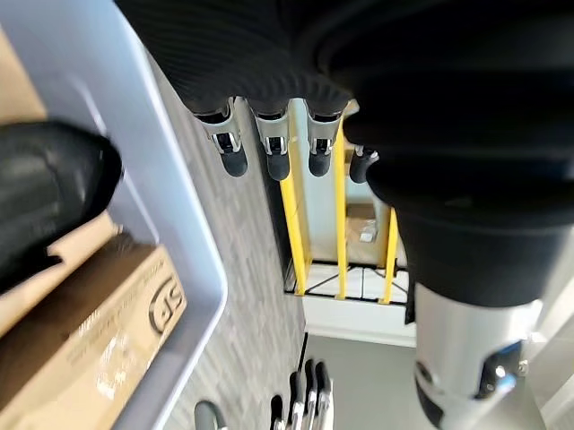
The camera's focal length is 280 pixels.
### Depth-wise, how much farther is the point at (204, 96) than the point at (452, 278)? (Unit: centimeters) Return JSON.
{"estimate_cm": 3}

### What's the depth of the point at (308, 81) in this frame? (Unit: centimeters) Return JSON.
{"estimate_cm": 8}

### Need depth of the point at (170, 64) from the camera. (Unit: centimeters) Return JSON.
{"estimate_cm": 8}

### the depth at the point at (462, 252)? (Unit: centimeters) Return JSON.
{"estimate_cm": 6}

